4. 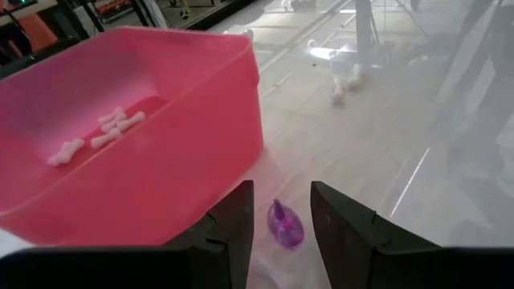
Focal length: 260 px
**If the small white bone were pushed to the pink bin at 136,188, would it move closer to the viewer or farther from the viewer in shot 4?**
closer

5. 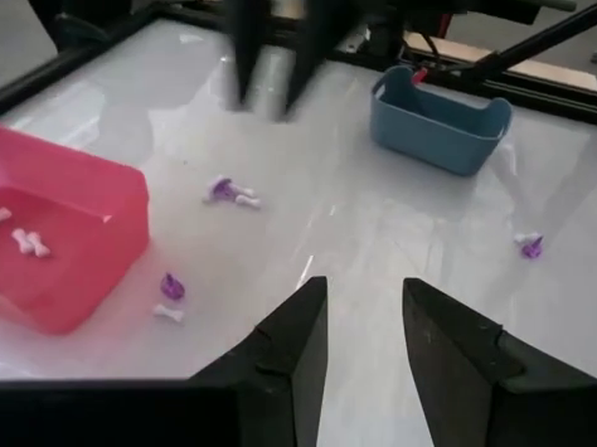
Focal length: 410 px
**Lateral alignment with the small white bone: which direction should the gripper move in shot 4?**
left

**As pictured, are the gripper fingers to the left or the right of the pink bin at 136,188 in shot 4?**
right

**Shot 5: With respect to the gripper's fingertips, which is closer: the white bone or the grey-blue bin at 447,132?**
white bone

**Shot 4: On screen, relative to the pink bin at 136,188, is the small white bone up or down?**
up

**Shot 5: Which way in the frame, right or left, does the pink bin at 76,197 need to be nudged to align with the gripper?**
right

